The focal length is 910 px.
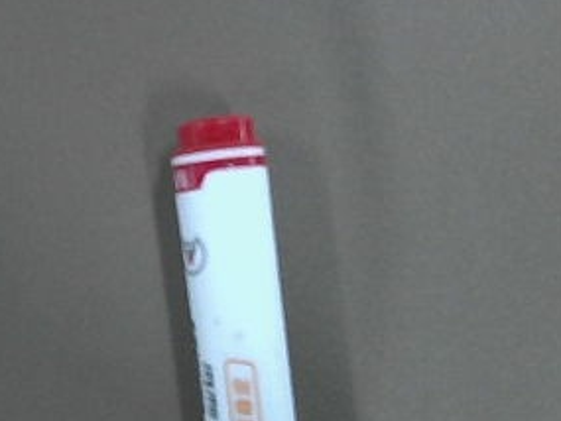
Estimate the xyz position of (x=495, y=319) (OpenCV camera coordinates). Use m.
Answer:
(0.037, 0.019, 0.160)

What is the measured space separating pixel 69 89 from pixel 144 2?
0.064ft

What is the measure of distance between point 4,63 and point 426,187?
0.075m

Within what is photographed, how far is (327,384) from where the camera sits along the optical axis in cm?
15.7

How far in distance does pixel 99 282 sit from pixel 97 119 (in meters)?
0.028

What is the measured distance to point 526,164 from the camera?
161mm

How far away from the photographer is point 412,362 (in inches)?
6.24

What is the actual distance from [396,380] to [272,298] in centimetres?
3.0

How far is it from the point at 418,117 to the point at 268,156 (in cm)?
2.6

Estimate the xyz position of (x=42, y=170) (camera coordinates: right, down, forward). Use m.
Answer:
(-0.040, -0.007, 0.153)

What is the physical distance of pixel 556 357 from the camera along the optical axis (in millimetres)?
161

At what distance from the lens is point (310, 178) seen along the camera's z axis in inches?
6.18

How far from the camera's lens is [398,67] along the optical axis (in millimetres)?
159

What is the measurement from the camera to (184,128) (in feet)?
0.478

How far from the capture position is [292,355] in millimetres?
156

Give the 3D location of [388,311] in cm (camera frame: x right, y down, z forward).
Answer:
(1.8, 1.7, 15.8)

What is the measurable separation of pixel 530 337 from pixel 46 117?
0.298 feet

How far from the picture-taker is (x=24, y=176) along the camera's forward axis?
0.501ft
